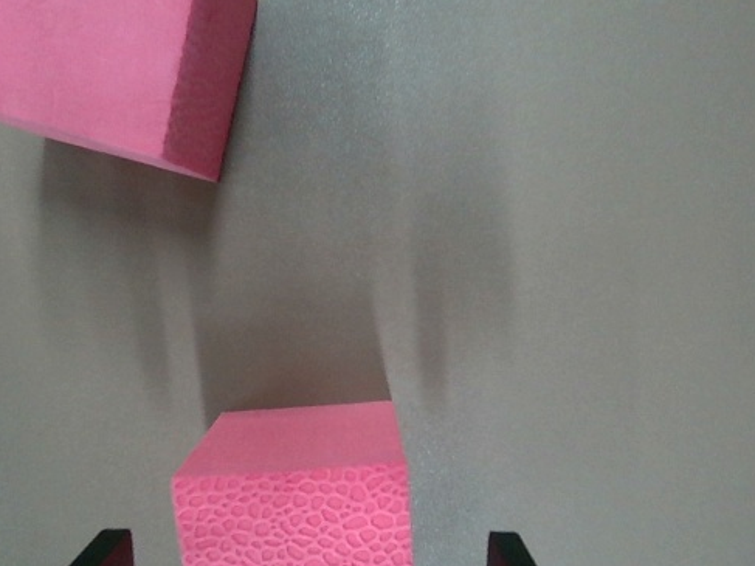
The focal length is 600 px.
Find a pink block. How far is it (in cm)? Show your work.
Position in the image: (289, 495)
Edges: (181, 553), (410, 537)
Apparent span = sqrt((410 - 181)^2 + (553 - 537)^2) = 230 px
True span: about 5.8 cm
Distance from the camera = focal length * true span / apparent span = 600 * 5.8 / 230 = 15.1 cm
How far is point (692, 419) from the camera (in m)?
0.207
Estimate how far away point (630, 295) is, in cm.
20.1
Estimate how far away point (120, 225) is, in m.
0.199
